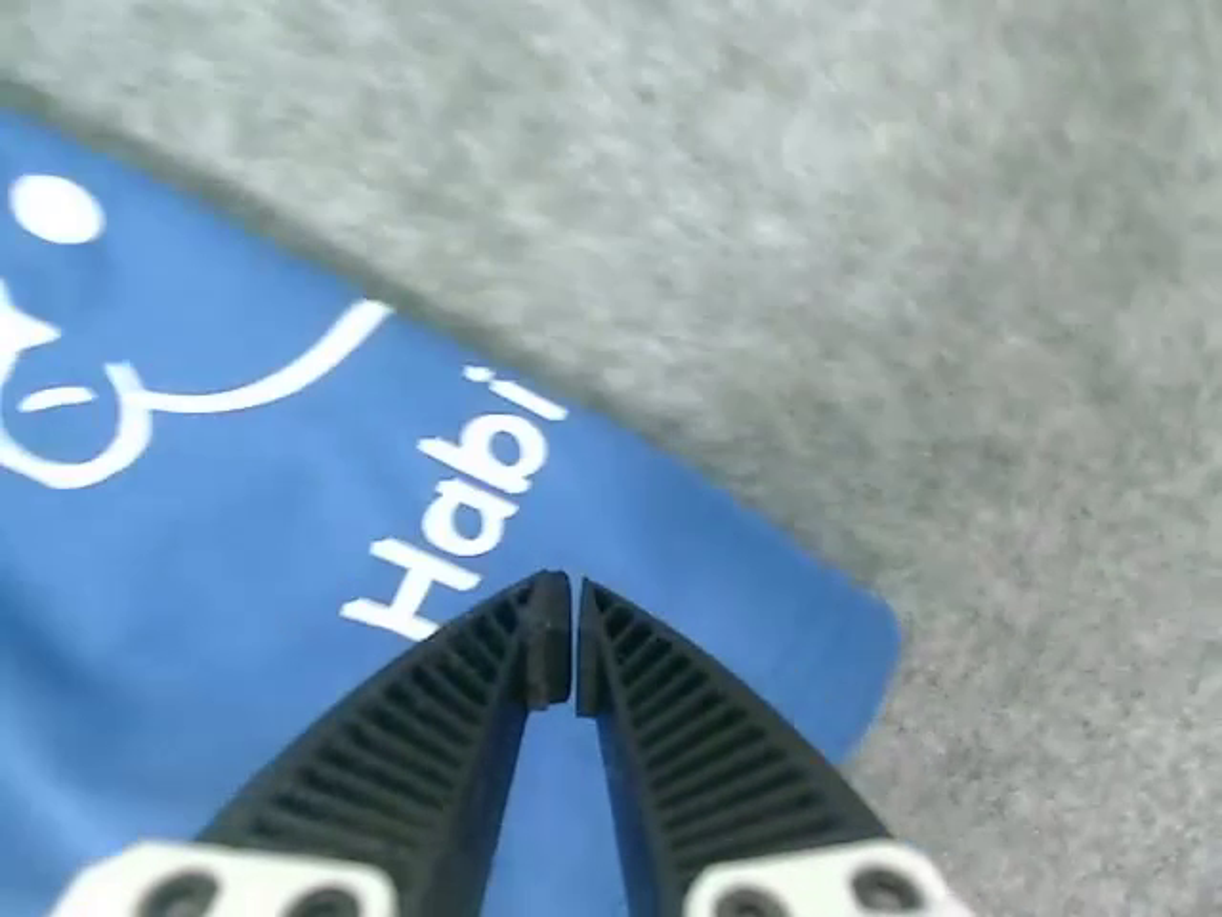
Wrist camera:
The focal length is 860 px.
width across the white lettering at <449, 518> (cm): 1.5
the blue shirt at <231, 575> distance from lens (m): 0.164
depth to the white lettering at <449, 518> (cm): 16.6
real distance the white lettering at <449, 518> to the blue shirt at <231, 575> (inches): 1.7
